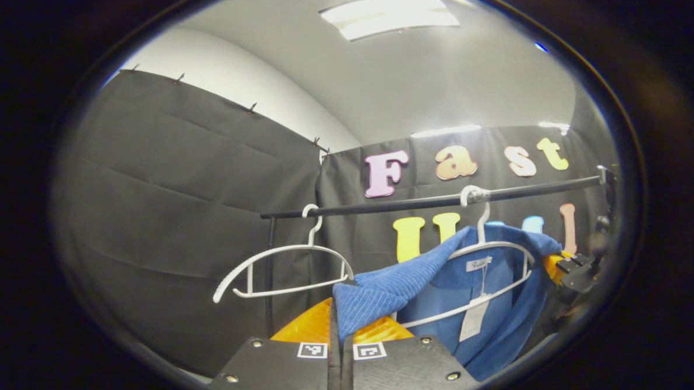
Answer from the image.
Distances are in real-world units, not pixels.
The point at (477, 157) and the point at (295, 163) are 116.1 centimeters apart.
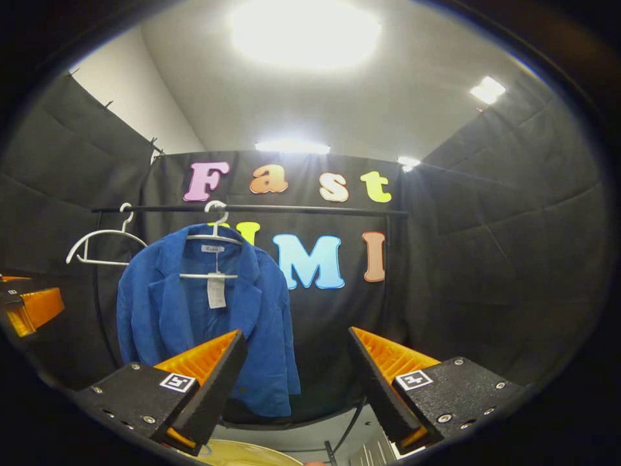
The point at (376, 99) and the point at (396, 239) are 183.2 centimeters apart.
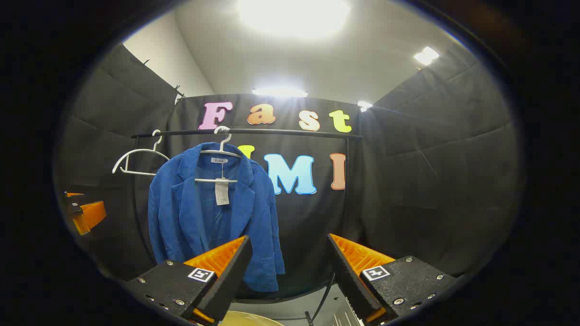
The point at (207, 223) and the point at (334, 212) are 85.5 centimeters apart.
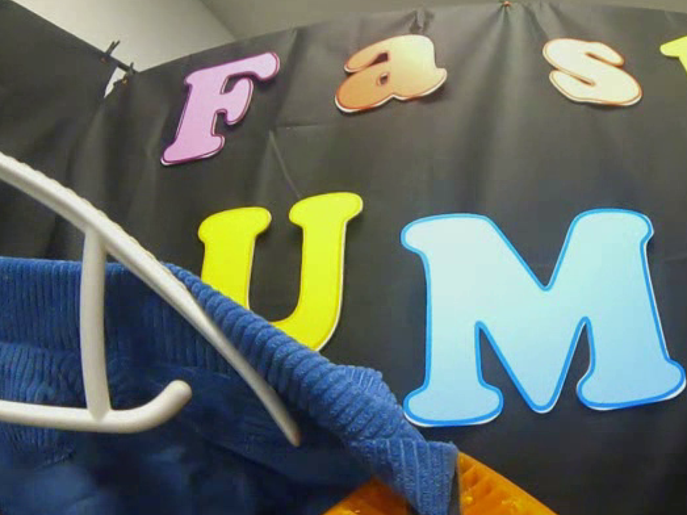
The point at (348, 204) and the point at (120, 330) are 52.8 centimeters apart.
